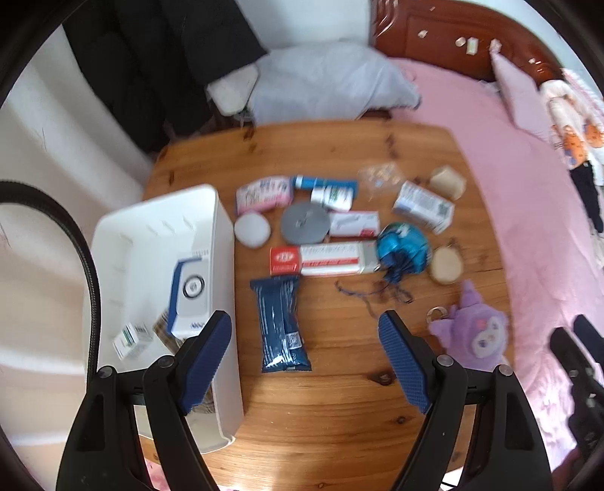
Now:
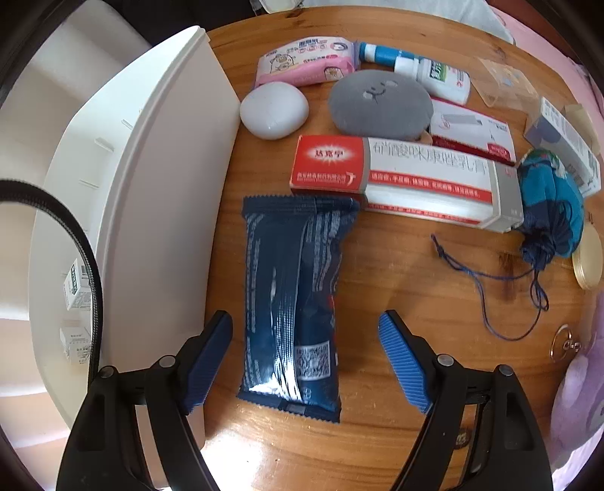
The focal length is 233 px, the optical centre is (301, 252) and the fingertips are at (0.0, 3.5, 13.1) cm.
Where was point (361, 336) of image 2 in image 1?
[312, 331]
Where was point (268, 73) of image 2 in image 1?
[245, 205]
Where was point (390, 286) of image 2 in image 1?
[320, 307]
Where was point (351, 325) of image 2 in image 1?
[306, 327]
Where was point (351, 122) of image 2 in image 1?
[291, 239]
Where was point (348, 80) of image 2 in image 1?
[287, 213]
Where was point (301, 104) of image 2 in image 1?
[266, 227]
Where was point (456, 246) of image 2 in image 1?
[349, 283]
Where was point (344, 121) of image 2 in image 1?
[288, 238]
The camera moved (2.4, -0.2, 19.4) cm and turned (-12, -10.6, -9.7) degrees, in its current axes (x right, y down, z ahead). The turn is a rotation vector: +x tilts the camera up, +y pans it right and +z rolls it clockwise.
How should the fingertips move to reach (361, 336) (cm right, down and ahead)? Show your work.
Match in image 1: (312, 331)
Lens distortion: small
With the camera's turn undone = (312, 331) rotated by (12, 10.6, 9.7) degrees = (345, 285)
Parallax in y = 285 - 336 = -51 px
Pixels from centre = 285 - 252 = 33 px
Depth = (focal length · move down - pixels from centre · move ahead) / parallax = (233 · (-0.2) - 33 · 19.4) / (-51) = (-46.6 - 640.2) / (-51) = -686.8 / (-51) = 13.5 cm
Right of the camera ≈ 3.7 cm
Down from the camera ≈ 5.2 cm
Offset = (right, down, depth) - fingertips = (3.7, 5.2, 13.5) - (0.0, 3.5, 13.1) = (3.7, 1.7, 0.4) cm
Would the fingertips close on that exact spot? maybe
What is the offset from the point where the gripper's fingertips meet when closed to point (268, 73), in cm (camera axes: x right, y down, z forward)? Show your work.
Match in image 1: (245, 205)
Lens distortion: too large to triangulate
Depth ≈ 17.3 cm
Right of the camera ≈ -3.2 cm
Down from the camera ≈ -17.3 cm
Offset = (right, down, depth) - fingertips = (-3.2, -17.3, 17.3) - (0.0, 3.5, 13.1) = (-3.2, -20.8, 4.2) cm
Would the fingertips close on that exact spot? no
